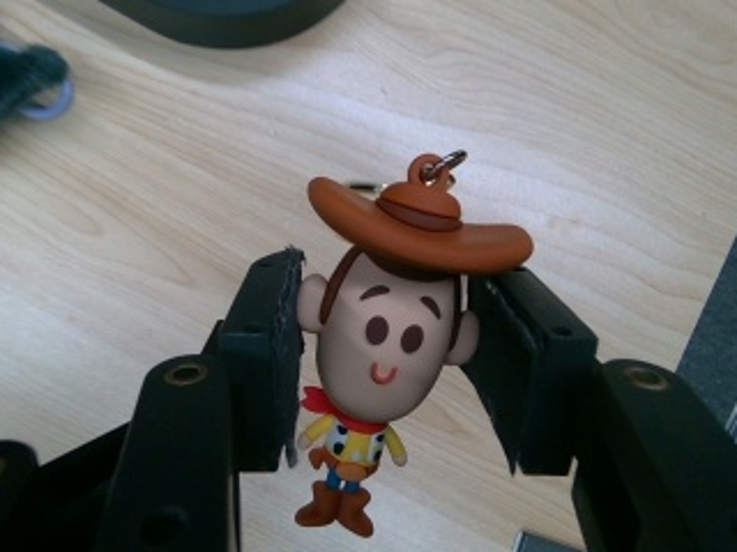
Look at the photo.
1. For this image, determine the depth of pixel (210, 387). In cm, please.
About 6.7 cm.
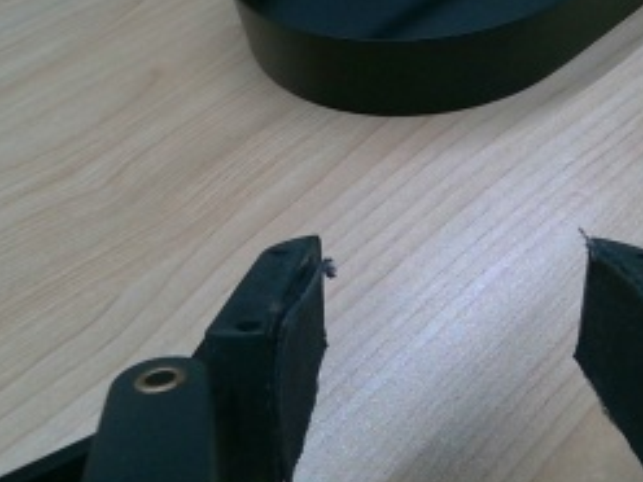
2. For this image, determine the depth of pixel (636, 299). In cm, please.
About 7.5 cm.
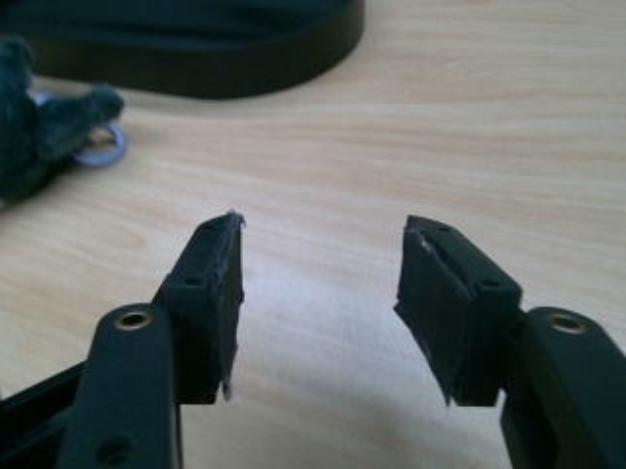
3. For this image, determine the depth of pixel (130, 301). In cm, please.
About 15.5 cm.
